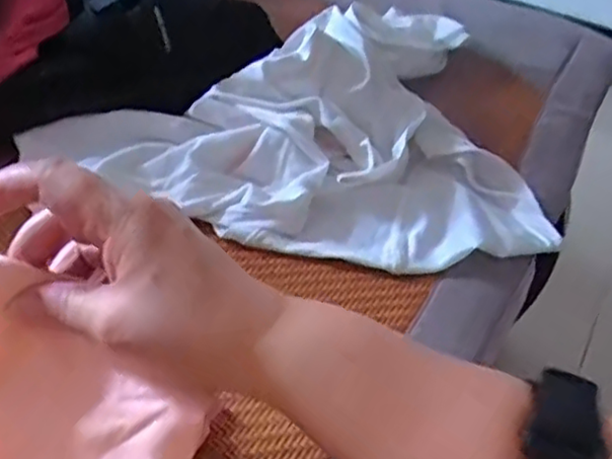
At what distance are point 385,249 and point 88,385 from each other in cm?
22.8

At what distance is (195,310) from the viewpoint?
0.26 m

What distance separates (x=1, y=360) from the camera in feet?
0.95

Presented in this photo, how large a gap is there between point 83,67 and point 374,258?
0.848 ft

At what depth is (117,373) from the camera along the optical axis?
0.971ft

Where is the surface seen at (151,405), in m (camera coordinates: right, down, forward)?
(-0.063, 0.072, 0.281)

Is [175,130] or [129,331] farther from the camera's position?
[175,130]

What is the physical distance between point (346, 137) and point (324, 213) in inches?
2.44

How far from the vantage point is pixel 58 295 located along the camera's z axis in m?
0.29

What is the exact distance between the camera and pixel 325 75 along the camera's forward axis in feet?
1.69

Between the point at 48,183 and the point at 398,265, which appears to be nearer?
the point at 48,183

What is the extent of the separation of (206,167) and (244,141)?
3.2 centimetres

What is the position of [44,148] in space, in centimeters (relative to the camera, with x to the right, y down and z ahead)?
(-18.3, -5.7, 48.3)

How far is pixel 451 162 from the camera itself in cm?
52.1

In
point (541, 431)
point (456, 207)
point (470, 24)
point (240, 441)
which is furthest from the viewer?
point (470, 24)

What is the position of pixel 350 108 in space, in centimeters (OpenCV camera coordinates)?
(3.2, -8.8, 51.5)

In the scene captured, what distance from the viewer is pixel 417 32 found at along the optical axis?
620 millimetres

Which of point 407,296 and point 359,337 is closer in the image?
point 359,337

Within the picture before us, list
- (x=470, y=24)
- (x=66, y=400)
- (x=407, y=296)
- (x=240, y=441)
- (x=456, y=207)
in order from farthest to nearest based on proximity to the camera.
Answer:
(x=470, y=24), (x=456, y=207), (x=407, y=296), (x=240, y=441), (x=66, y=400)

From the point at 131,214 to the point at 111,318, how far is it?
0.04m

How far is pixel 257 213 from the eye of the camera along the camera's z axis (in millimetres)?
461

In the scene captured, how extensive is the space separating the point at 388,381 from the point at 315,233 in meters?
0.21

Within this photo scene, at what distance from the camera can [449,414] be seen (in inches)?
10.05
